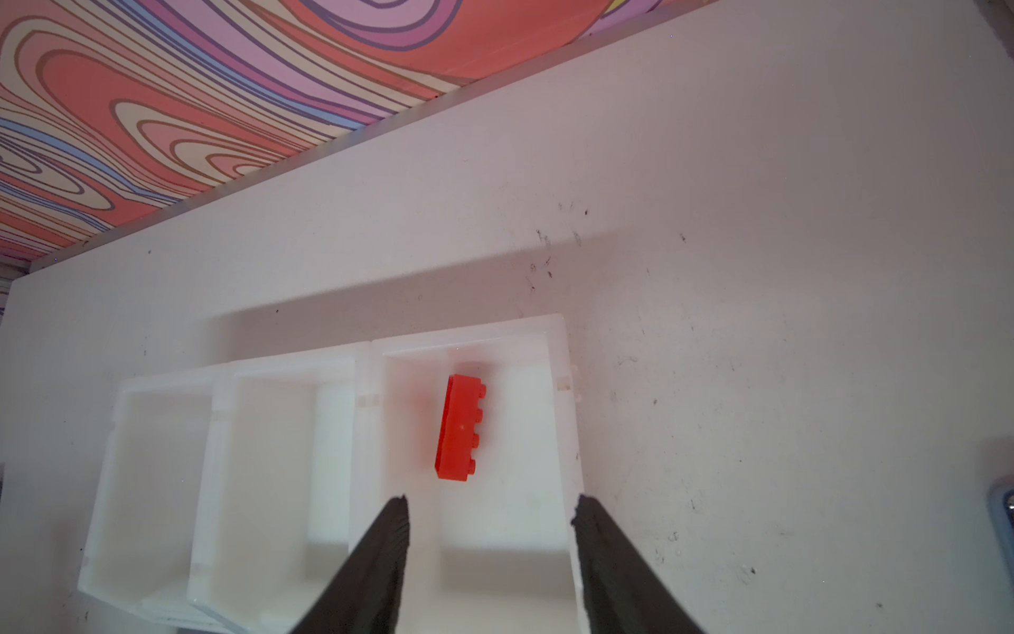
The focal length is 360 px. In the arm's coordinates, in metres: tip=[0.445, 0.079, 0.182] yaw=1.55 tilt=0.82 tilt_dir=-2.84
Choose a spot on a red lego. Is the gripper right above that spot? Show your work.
Red lego: pixel (462, 415)
Going straight down, the gripper lands at: (561, 463)
Offset right in the picture ≈ -0.059 m
Offset up in the picture ≈ 0.031 m
Picture right, in the arm's axes = (cos(yaw), sin(yaw)) = (cos(1.55), sin(1.55)) = (0.021, 1.000)
Picture up, in the arm's axes = (-sin(yaw), cos(yaw)) = (-1.000, 0.021)
Move = offset right · picture right + offset up · picture up = -0.059 · (0.021, 1.000) + 0.031 · (-1.000, 0.021) = (-0.032, -0.058) m
New position = tip + move = (0.445, 0.079) + (-0.032, -0.058) = (0.413, 0.021) m
Distance to move = √((-0.032)² + (-0.058)²) = 0.066 m
Lined up (within 0.02 m)? 0.066 ≥ 0.02, so no
